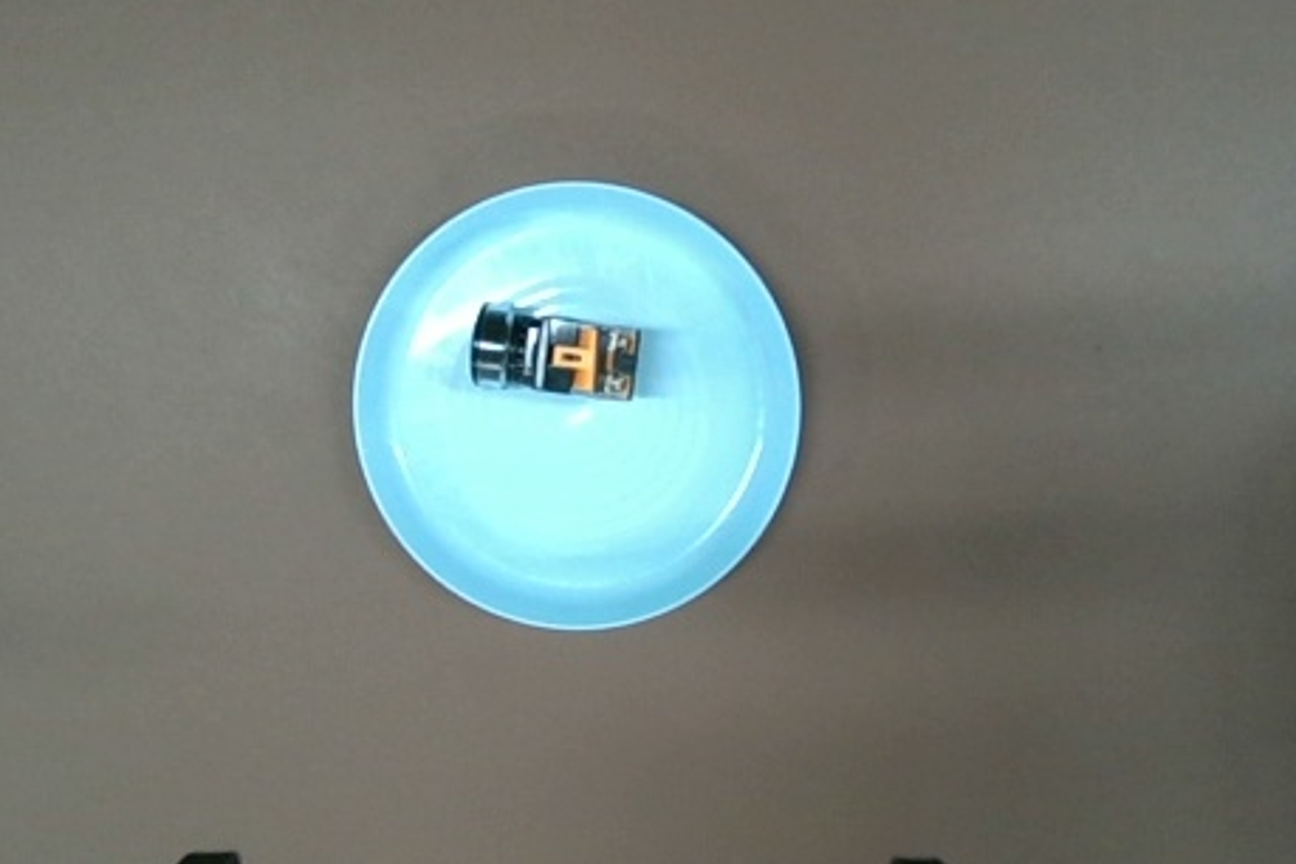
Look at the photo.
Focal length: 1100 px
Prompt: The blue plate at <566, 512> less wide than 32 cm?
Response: yes

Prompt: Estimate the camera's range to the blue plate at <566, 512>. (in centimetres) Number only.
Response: 48

